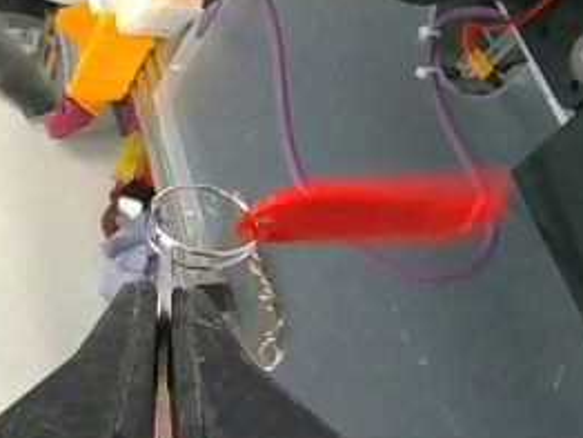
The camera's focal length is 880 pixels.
Is the spot at (457, 256) out past 1200 mm from the camera? (Y/N)
N
please estimate depth for the spot at (125, 130)
I need it in millimetres. Leave out the unit.
2885
Judging from the image, how far is the spot at (430, 132) from the spot at (528, 294) (millimetres)? Leave out the unit.
135
Tell me how far into the scene the spot at (430, 132) sits, measured from the camera. I need it in millimetres. Leave out the unit.
614
Work out how far the spot at (312, 105) is from the camera's viewpoint. I need it in millimetres. Leave out the unit.
734
Which one is farther, camera-wise: the spot at (3, 203) or the spot at (510, 147)?
spot at (3, 203)
Estimate how far from the lens the spot at (528, 294) is. I need it in millimetres. Leave out the unit.
540
